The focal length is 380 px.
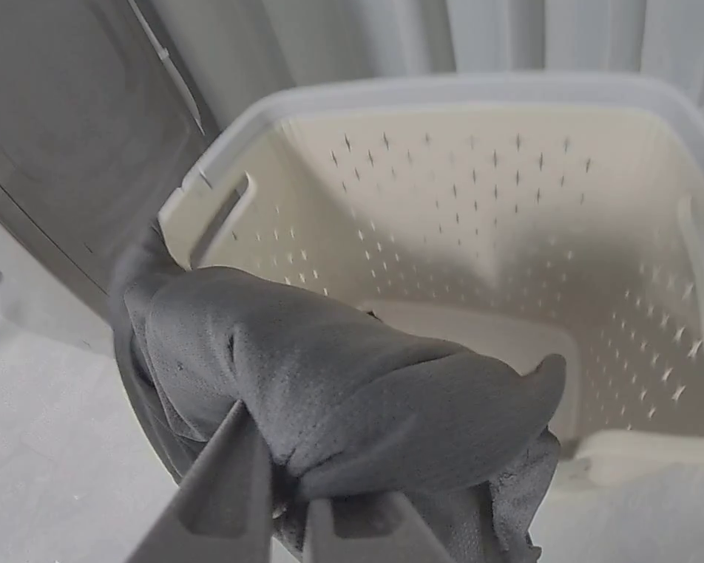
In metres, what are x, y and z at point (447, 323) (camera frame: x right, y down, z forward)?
(0.134, 0.061, 0.556)

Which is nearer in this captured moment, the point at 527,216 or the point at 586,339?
the point at 527,216

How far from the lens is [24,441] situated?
22.69 inches

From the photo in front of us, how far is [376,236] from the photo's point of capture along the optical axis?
0.479 m

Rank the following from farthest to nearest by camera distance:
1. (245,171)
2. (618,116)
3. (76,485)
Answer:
(76,485) → (245,171) → (618,116)

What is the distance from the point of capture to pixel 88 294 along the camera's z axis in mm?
428

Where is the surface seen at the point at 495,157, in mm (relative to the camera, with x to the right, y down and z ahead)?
(131, -105, 328)

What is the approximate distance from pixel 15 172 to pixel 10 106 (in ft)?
0.249

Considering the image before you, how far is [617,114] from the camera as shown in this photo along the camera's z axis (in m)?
0.250

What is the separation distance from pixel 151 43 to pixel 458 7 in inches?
21.66

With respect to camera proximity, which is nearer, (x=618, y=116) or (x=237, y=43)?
(x=618, y=116)

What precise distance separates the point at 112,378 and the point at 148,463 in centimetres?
19.3

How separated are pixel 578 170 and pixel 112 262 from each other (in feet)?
1.795

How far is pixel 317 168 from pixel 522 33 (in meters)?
0.492

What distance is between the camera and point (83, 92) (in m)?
0.374

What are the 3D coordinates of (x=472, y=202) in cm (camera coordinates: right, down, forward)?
(12.2, -7.5, 38.0)

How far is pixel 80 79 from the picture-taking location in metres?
0.366

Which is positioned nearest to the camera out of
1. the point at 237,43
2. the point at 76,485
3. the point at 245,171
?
the point at 245,171

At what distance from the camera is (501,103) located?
28.5 centimetres

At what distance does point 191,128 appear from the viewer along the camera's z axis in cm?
59.8

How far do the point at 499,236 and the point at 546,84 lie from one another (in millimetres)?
178

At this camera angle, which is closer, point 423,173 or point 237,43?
point 423,173

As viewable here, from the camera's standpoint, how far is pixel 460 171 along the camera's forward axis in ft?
1.160
